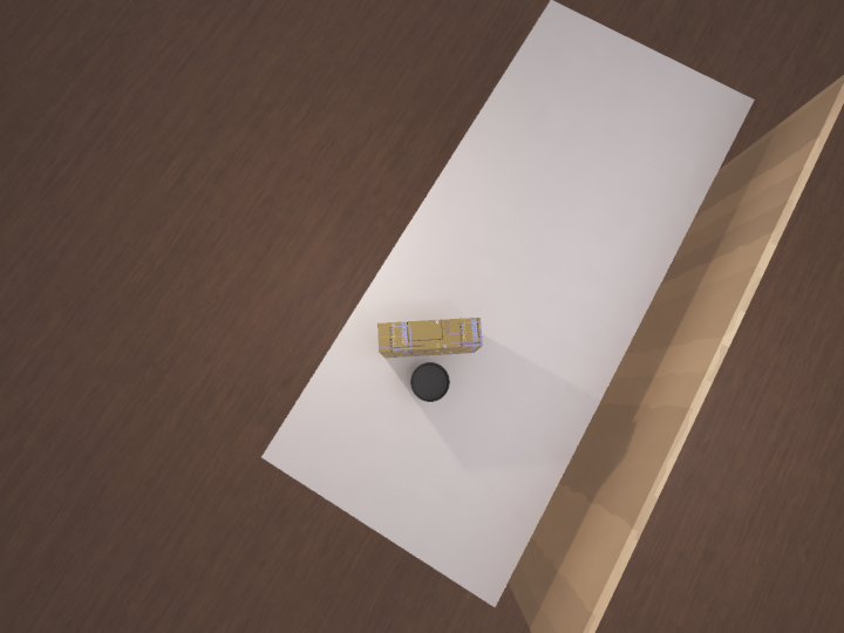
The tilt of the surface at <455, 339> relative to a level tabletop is 0°.
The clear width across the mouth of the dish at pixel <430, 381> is 0.093 meters.
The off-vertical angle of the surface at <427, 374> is 89°.
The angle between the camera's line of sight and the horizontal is 80°.
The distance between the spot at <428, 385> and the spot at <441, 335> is 0.194 meters.
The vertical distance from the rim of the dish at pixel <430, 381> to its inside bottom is 0.029 meters.
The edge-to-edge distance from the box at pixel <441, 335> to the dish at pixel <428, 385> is 0.020 meters.
